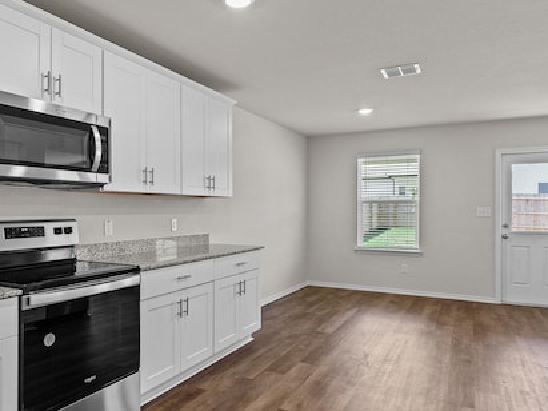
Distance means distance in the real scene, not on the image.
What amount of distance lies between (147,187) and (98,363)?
1297 mm

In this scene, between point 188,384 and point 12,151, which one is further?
point 188,384

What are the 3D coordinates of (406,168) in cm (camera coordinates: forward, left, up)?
(660, -189, 53)

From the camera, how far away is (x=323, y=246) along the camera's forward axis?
7.08 meters

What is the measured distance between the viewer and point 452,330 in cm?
474

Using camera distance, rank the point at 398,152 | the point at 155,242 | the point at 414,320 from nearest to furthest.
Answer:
the point at 155,242 < the point at 414,320 < the point at 398,152

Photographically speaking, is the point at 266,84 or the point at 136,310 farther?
the point at 266,84

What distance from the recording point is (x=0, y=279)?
85.3 inches

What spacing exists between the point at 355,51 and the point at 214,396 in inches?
105

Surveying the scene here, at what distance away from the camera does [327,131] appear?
22.0 feet

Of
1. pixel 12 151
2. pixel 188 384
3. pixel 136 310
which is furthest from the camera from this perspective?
pixel 188 384

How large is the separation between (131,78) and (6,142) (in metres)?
1.10

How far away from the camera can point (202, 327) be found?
328cm

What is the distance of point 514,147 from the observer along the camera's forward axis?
6.00 meters

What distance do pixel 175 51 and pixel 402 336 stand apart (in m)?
3.36

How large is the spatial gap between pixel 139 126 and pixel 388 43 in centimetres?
187

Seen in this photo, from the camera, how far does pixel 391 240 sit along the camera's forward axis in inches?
263

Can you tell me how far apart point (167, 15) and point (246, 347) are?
2.80 m

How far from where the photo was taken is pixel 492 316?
5.37 metres

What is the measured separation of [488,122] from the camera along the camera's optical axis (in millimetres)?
6120

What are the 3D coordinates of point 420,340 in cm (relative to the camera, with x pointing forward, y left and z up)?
(434, -137, -128)

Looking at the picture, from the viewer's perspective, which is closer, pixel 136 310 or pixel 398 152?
pixel 136 310

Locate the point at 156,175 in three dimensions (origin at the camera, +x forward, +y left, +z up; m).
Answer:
(3.24, 0.88, 0.23)
